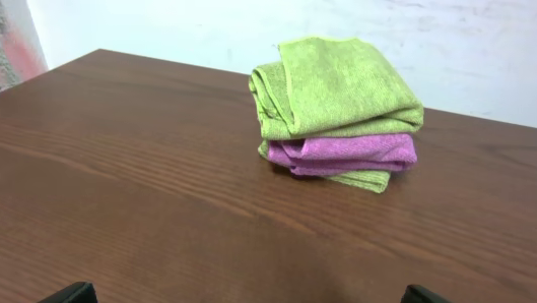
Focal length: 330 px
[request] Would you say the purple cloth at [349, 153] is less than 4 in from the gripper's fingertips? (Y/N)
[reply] N
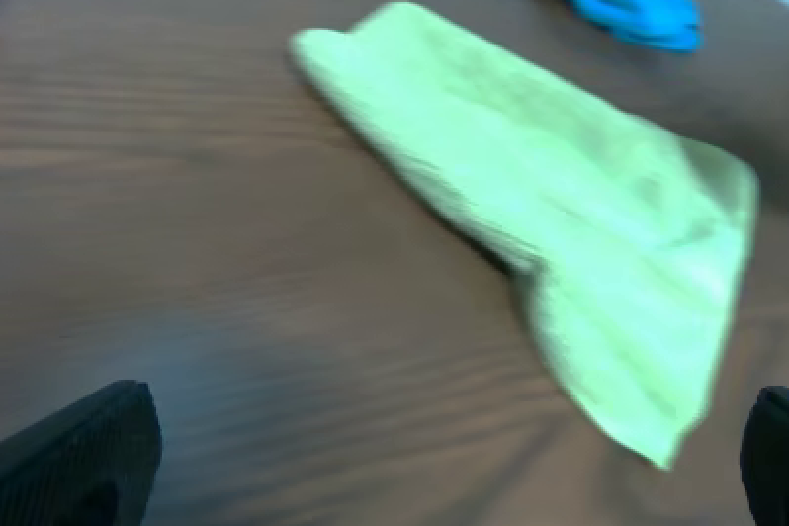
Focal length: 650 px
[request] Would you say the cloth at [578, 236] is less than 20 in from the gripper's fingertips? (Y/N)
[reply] Y
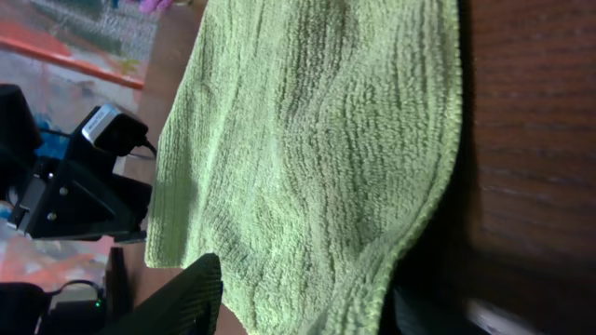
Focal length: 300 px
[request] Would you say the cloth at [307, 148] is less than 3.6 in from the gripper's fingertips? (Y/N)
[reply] Y
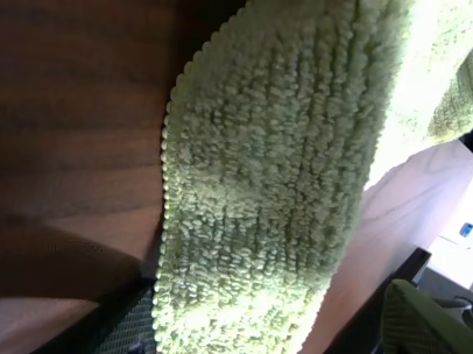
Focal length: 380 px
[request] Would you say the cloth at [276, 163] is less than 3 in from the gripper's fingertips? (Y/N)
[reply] Y
